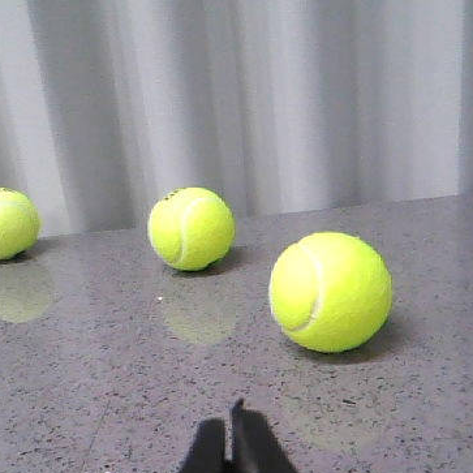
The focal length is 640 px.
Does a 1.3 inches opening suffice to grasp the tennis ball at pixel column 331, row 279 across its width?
no

